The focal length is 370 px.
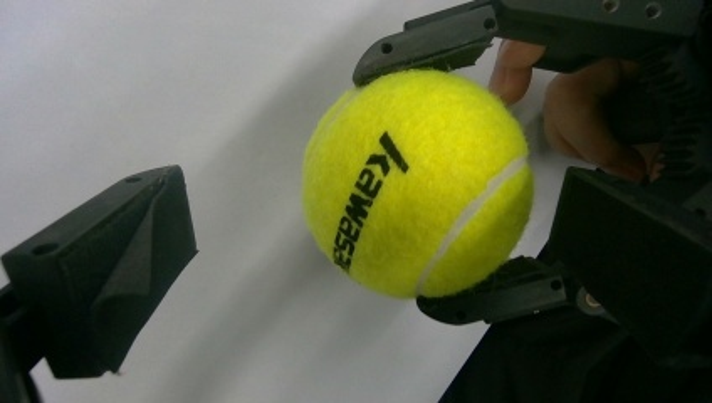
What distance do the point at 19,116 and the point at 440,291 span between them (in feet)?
0.548

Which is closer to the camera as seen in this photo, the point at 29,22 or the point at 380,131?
the point at 380,131

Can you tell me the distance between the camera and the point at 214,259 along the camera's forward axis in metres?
0.158

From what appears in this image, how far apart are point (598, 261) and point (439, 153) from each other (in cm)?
3.8

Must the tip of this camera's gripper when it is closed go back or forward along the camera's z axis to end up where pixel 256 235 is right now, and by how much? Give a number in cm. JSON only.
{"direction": "forward", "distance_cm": 5.5}

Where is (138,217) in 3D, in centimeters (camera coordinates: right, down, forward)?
(-3.7, 0.3, 6.2)

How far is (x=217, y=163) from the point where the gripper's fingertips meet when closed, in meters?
0.083

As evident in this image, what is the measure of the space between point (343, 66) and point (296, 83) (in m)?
0.025

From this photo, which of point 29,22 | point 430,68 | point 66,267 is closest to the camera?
point 66,267

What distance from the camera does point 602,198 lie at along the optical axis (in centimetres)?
6.6

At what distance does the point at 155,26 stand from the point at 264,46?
0.147 ft

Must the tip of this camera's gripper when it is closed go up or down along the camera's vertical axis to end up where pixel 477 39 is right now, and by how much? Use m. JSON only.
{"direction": "up", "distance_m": 0.042}

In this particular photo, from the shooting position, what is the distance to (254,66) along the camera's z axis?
0.163 m

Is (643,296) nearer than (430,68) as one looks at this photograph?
Yes

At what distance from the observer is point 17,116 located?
139 mm

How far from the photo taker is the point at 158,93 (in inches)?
5.99

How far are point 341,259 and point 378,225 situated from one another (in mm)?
18

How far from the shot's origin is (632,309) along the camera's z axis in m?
0.061

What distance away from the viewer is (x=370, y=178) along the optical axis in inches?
3.53

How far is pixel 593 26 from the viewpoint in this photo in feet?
0.323

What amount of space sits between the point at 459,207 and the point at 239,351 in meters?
0.125

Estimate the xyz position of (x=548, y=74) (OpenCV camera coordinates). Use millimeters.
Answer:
(109, -73, 206)

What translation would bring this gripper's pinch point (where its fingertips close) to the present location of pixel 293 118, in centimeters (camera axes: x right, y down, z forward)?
(-3.4, -3.4, 6.0)

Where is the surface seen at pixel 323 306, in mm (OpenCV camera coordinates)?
(-16, 49, 171)

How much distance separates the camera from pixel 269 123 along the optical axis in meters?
0.165

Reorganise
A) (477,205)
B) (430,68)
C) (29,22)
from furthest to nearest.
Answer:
(29,22)
(430,68)
(477,205)

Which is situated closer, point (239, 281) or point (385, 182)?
point (385, 182)
